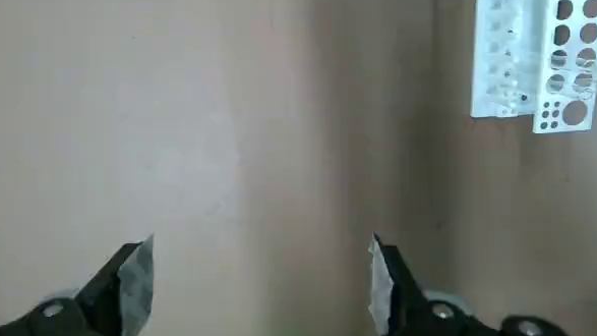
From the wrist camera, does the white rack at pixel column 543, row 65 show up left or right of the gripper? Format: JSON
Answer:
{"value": "right"}
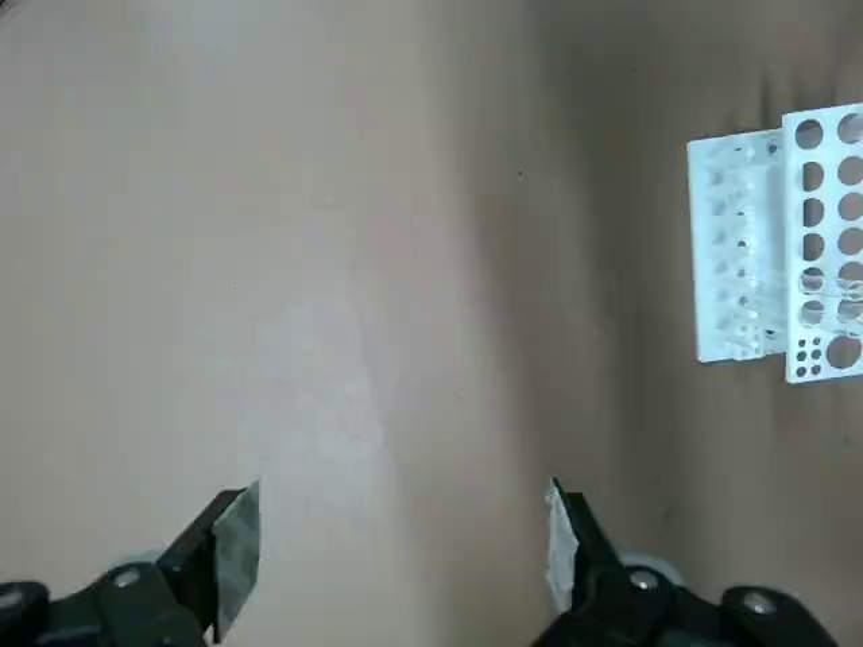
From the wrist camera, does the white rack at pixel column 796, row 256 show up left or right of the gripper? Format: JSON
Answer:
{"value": "right"}
